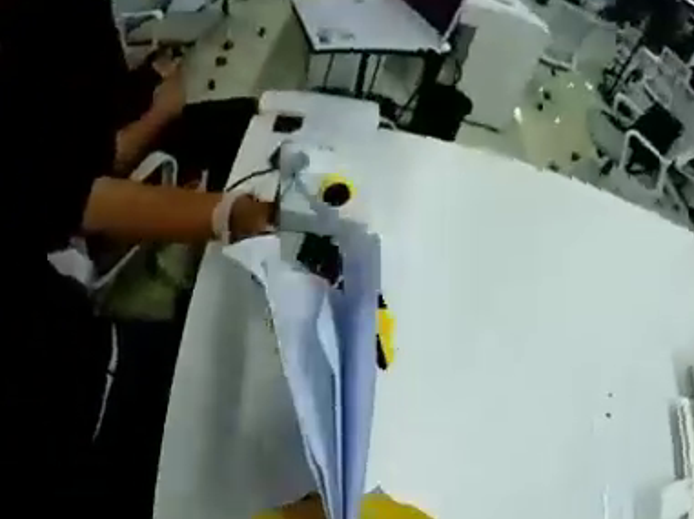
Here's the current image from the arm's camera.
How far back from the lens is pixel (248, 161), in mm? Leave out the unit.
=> 448
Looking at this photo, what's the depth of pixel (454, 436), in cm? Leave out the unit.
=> 34.8
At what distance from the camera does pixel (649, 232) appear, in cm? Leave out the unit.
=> 49.5
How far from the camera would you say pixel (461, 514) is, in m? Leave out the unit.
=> 0.315
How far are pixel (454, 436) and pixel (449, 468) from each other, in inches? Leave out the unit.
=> 1.4
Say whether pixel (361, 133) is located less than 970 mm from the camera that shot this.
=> Yes.
